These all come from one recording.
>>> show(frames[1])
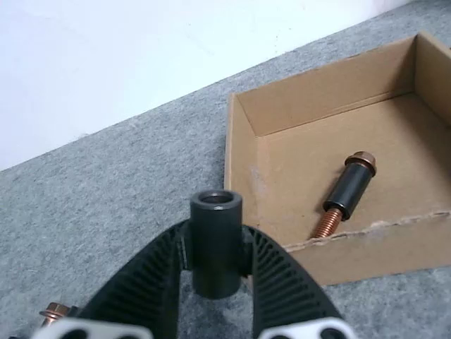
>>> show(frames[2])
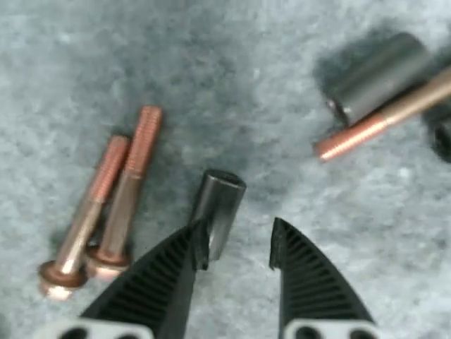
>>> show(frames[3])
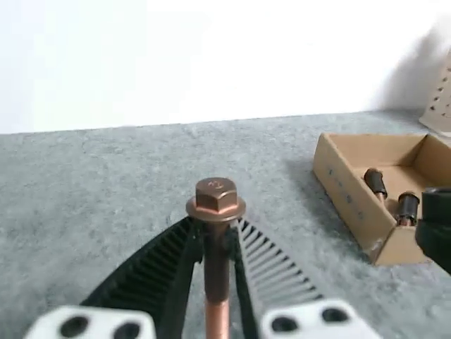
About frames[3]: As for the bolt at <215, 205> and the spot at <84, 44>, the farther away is the spot at <84, 44>.
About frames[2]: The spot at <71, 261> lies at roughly 13.2 centimeters from the camera.
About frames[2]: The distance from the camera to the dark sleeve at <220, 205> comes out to 12.0 centimeters.
